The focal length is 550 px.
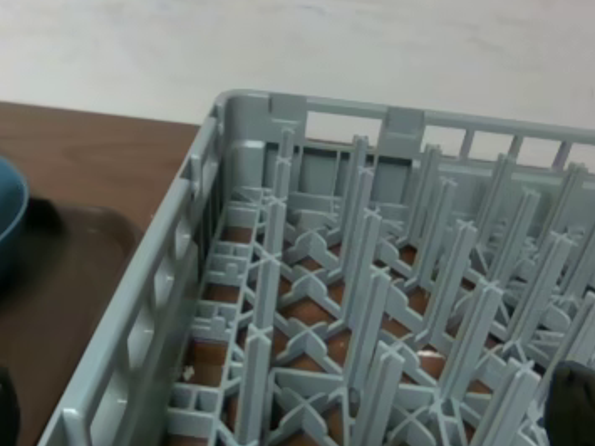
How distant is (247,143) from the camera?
430mm

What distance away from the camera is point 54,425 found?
6.25 inches

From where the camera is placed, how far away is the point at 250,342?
238 mm

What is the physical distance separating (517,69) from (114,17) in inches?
16.28

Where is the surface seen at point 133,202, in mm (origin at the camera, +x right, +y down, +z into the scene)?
(-139, -18, 453)

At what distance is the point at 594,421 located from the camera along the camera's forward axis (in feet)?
0.278

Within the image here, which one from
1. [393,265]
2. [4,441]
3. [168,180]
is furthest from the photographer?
[168,180]

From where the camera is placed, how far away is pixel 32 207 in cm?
41.4

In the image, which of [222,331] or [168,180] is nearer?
[222,331]

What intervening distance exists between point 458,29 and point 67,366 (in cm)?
46.0

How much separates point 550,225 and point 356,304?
0.605ft

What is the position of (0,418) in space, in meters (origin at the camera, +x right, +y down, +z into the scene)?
(-0.050, 0.033, 0.089)

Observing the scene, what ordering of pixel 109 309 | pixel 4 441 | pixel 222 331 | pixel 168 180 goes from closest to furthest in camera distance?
pixel 4 441
pixel 109 309
pixel 222 331
pixel 168 180

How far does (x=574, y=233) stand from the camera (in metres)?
0.432

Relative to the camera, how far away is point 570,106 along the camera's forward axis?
0.570 m

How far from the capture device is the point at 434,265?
409mm

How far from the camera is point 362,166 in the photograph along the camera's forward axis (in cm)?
41.6

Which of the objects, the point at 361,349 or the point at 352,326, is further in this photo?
the point at 352,326

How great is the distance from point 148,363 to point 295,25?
0.404 metres

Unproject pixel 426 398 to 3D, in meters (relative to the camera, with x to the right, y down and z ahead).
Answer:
(0.068, 0.093, 0.294)

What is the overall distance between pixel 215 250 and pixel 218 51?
26.4 cm

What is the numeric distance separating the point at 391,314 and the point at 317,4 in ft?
1.060

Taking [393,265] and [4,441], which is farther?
[393,265]
